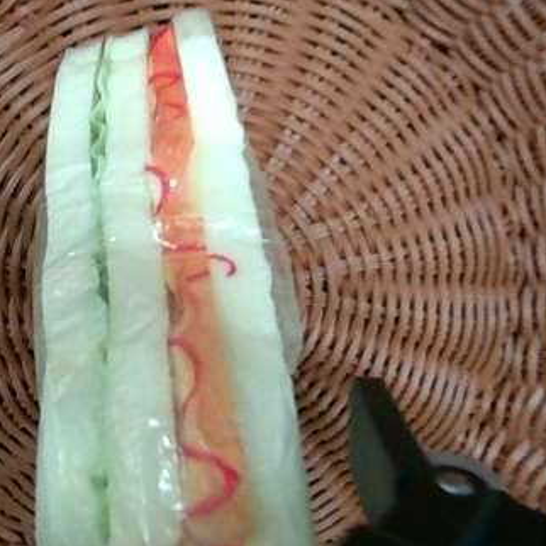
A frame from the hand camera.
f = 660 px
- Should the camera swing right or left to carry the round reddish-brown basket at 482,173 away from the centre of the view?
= left
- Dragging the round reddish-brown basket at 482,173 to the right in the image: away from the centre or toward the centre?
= away from the centre
